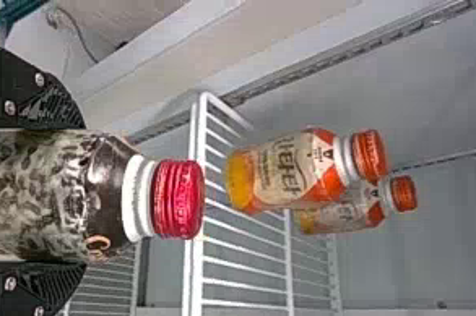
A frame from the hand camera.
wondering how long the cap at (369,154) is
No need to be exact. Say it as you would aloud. Four centimetres.
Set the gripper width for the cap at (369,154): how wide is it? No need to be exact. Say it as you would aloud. Two centimetres.
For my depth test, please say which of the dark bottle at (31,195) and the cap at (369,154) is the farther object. The cap.
